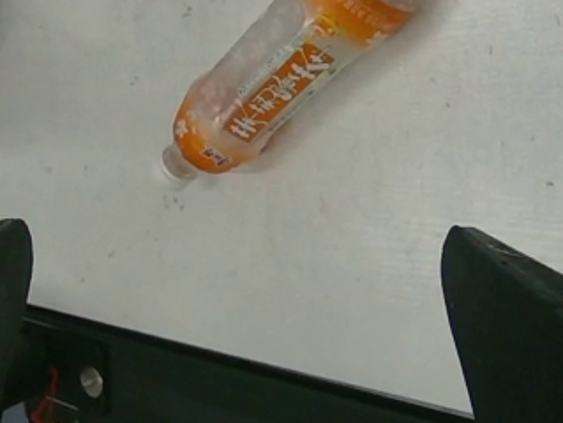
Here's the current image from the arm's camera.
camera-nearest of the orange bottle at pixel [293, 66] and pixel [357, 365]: The orange bottle at pixel [293, 66].
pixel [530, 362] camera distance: 10.7 centimetres.
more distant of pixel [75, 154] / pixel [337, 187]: Pixel [75, 154].
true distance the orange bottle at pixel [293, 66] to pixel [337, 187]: 9.9 centimetres.
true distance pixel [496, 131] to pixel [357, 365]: 18.8 centimetres.
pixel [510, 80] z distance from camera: 38.7 centimetres.
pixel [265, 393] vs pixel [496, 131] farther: Pixel [265, 393].
